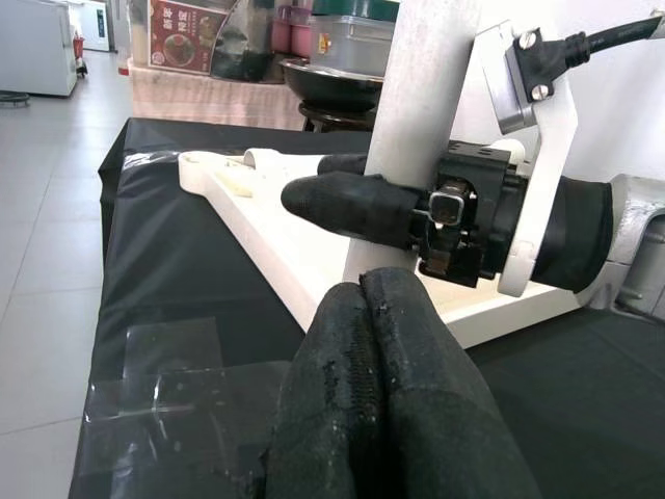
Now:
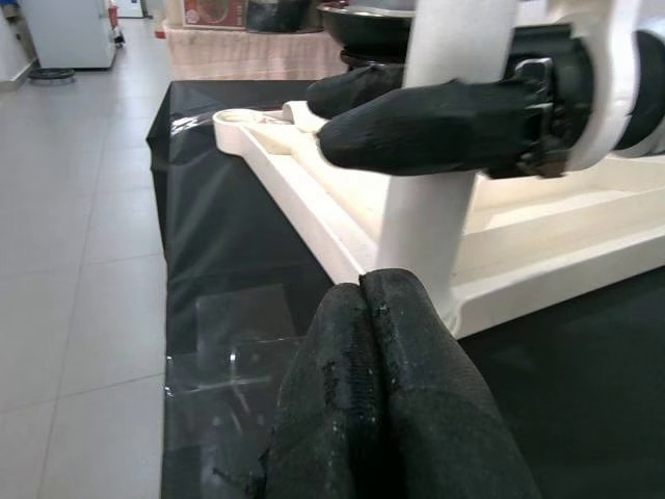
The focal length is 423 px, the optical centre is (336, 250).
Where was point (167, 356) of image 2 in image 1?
[91, 384]
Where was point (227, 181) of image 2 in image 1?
[175, 217]
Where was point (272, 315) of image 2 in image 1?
[202, 347]
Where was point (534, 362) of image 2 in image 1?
hidden
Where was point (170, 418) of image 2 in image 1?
[85, 444]
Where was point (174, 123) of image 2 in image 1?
[127, 157]
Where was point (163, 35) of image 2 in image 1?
[126, 72]
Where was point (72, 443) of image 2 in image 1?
out of view
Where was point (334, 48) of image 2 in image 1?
[293, 100]
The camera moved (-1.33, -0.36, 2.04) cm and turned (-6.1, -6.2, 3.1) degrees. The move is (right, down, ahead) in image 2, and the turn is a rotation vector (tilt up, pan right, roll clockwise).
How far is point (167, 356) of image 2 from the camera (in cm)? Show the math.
Match in image 1: (91, 384)
Lens distortion: small
With the camera's turn undone = (91, 384) rotated by (6.1, 6.2, -3.1) degrees = (160, 341)
Disparity in y = 341 - 356 = -15 px
Pixels from centre = 341 - 250 = 91 px
Depth = (focal length × move down - pixels from centre × move ahead) / disparity = (423 × (-0.36) - 91 × 2.04) / (-15) = (-152.28 - 185.64) / (-15) = -337.92 / (-15) = 22.5 cm
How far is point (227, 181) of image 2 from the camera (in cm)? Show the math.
Match in image 1: (175, 217)
Lens distortion: small
With the camera's turn undone = (175, 217) rotated by (6.1, 6.2, -3.1) degrees = (221, 180)
Disparity in x = 221 - 227 = -6 px, too small to triangulate
Depth by eye ≈ 37.9 cm
